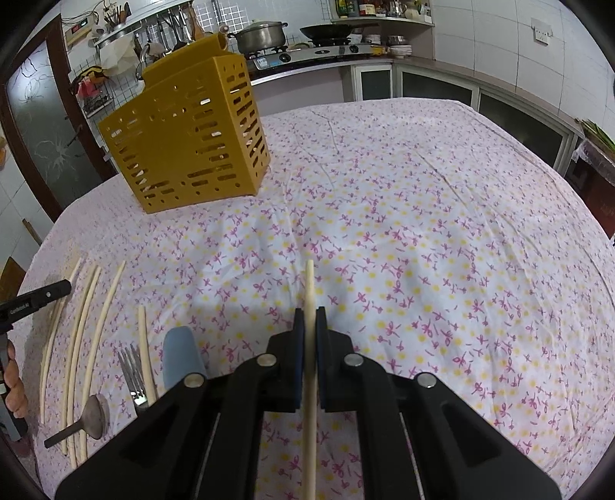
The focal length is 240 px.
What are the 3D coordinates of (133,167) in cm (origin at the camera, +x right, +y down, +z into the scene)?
(-18.0, -8.8, 18.3)

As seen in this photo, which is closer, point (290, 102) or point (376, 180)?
point (376, 180)

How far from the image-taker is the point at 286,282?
0.141m

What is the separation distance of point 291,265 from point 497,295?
0.133 m

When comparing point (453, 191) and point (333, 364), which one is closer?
point (333, 364)

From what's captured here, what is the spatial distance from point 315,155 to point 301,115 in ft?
0.472

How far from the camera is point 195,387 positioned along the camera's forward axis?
0.195 ft

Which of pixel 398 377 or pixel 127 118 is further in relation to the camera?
pixel 127 118

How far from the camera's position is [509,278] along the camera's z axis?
112mm

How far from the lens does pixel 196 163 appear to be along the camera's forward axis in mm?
185

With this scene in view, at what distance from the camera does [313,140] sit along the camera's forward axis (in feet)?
0.853

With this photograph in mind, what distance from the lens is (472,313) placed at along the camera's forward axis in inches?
4.21

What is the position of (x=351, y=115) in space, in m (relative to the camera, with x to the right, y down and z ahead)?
(0.063, -0.201, 0.302)

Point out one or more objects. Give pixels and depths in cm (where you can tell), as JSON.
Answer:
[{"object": "paler chopstick", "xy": [309, 284], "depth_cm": 13.4}, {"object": "blue-grey handle", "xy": [180, 357], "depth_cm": 11.0}, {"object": "fork", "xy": [132, 373], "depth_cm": 11.2}, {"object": "spoon", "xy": [92, 415]}, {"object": "floral tablecloth", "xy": [423, 230], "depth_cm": 14.9}, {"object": "yellow slotted utensil holder", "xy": [184, 134], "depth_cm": 16.3}]

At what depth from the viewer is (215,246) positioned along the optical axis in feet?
0.564

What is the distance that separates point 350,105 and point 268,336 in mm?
377

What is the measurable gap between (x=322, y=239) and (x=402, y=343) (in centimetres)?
8.5

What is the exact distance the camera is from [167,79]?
0.122 metres
